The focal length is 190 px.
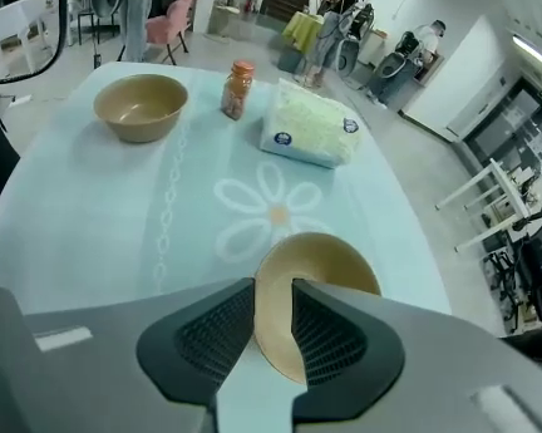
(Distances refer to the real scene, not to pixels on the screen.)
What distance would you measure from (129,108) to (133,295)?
236 mm

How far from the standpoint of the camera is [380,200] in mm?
294

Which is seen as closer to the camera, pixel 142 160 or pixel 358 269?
pixel 358 269

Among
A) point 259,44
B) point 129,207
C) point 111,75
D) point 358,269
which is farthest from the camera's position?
point 259,44

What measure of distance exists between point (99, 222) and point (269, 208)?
0.593ft

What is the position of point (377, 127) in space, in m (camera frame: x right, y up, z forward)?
(1.371, 1.107, 2.058)

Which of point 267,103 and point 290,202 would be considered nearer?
point 290,202

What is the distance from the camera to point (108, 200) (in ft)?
0.530

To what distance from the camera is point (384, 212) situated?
281 mm

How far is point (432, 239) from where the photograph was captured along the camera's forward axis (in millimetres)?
1392

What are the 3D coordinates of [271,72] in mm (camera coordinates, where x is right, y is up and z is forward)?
(6, 1721, 1872)

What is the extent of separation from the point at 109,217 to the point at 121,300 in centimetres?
8.1

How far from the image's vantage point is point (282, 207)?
226mm

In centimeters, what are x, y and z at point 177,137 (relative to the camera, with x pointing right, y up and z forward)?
(-12.6, 10.2, 22.2)

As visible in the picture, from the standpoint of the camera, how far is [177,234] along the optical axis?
0.573 ft

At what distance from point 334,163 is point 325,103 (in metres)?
0.089

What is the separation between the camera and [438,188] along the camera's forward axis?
1908mm

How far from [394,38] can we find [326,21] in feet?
8.580

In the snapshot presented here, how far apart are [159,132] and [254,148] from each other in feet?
0.416

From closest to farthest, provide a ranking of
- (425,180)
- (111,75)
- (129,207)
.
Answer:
1. (129,207)
2. (111,75)
3. (425,180)

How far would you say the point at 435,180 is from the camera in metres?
1.992

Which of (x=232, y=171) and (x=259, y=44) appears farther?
(x=259, y=44)

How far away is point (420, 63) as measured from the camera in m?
1.969
